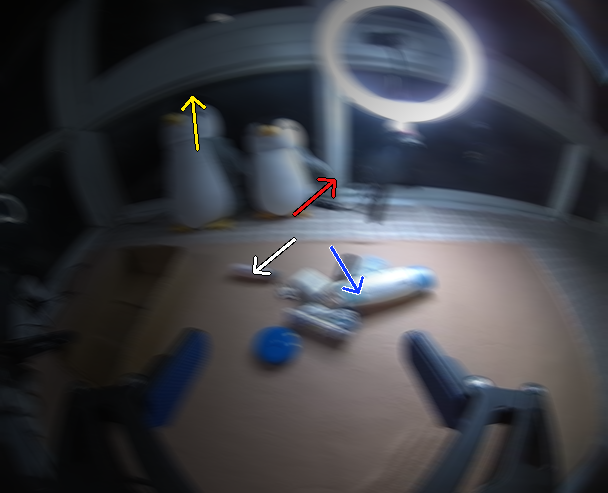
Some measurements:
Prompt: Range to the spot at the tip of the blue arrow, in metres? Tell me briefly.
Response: The camera is 0.298 m from the spot at the tip of the blue arrow.

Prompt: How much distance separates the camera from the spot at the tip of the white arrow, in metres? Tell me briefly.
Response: The camera is 0.358 m from the spot at the tip of the white arrow.

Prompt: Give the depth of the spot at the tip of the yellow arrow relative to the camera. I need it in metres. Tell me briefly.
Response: Depth: 0.352 m.

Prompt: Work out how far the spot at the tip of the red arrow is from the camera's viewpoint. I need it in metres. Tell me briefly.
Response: 0.503 m.

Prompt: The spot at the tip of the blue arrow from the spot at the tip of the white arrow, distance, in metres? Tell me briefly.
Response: About 0.161 m.

